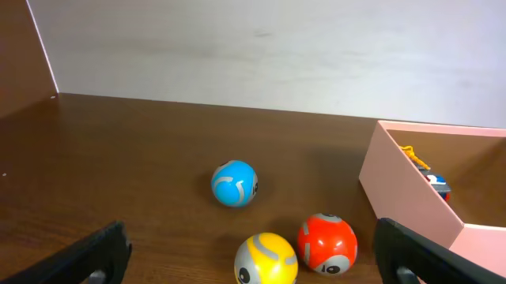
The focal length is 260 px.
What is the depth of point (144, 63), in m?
0.62
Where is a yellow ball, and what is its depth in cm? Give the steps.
Pixel: (266, 265)
Edges: (236, 258), (296, 258)
Apparent size = 296 - 236 = 60 px
Real size ~ 5.5 cm
Depth = focal length * real size / apparent size = 260 * 5.5 / 60 = 23.8 cm
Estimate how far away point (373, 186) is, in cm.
35.9
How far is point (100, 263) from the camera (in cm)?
7.7
